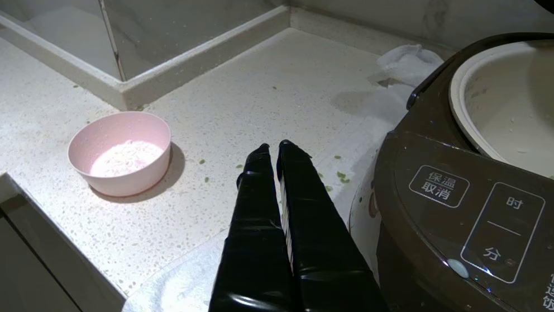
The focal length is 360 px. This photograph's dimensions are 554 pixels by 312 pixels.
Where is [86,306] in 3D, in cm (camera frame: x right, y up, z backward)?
(-37.4, -29.6, -66.6)

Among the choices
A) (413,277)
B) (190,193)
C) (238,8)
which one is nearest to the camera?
(413,277)

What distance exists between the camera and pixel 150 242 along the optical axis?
364 mm

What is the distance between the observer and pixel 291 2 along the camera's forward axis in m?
0.765

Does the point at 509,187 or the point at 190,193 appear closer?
the point at 509,187

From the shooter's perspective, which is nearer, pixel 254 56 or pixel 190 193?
pixel 190 193

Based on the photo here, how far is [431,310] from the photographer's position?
0.484ft

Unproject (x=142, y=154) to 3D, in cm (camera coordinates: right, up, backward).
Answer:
(-17.6, 0.1, -45.8)

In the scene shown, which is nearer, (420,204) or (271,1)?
(420,204)

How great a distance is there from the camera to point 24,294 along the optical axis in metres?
0.545

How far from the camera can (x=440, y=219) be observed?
0.155 metres

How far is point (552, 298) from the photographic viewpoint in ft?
0.423

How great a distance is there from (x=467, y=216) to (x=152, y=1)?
0.496 m

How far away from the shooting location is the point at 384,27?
67.8 cm

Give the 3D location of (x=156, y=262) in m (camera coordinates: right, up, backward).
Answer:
(-0.121, -0.107, -0.347)

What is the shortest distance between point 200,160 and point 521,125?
353 mm

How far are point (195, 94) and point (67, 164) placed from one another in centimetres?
22.0

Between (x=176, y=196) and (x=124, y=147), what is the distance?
0.117 m

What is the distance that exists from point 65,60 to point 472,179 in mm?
624

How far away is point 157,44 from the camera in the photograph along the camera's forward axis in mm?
541

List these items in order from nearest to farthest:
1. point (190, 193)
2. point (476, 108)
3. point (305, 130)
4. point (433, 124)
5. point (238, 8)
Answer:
point (433, 124)
point (476, 108)
point (190, 193)
point (305, 130)
point (238, 8)

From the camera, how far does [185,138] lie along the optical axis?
1.621 ft

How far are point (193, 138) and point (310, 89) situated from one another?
0.705ft
